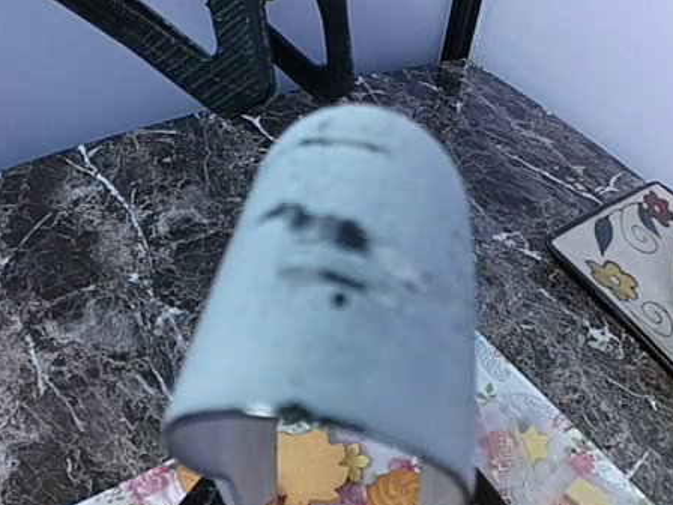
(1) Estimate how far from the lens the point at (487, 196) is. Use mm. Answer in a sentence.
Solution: The range from the camera to the point at (487, 196) is 447mm.
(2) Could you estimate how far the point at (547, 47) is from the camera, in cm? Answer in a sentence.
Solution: From the viewpoint of this photo, the point at (547, 47) is 58.5cm away.
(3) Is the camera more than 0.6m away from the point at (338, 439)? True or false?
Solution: False
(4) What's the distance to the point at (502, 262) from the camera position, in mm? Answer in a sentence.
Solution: The point at (502, 262) has a depth from the camera of 387mm.
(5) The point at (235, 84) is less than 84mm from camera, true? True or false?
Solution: False
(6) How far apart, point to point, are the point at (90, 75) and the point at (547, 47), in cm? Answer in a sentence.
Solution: Between the point at (90, 75) and the point at (547, 47), the distance is 53.9cm.
